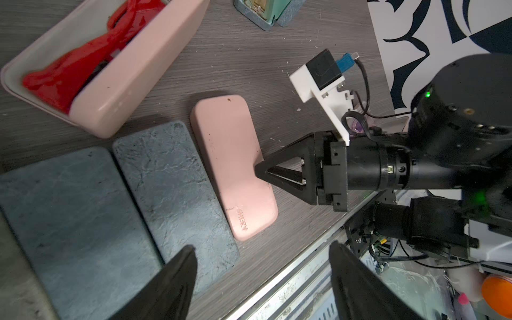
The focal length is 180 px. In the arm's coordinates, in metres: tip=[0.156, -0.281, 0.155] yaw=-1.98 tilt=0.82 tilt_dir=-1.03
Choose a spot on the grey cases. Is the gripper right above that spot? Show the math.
Grey cases: at (178, 188)
Going straight down, the gripper lands at: (205, 223)
Error right in the picture ≈ -0.029 m
Error up in the picture ≈ 0.033 m
Picture right, in the arm's axes = (cos(yaw), sin(yaw)) = (cos(-1.98), sin(-1.98)) = (-0.398, -0.917)
Picture up, in the arm's axes = (-sin(yaw), cos(yaw)) = (0.917, -0.398)
Move = error right × picture right + error up × picture up = -0.029 × (-0.398, -0.917) + 0.033 × (0.917, -0.398) = (0.042, 0.013) m
New position = tip + move = (0.156, -0.281) + (0.042, 0.013) = (0.198, -0.268) m
Length of the move = √(0.042² + 0.013²) = 0.044 m
Lined up (within 0.02 m)? 0.044 ≥ 0.02, so no
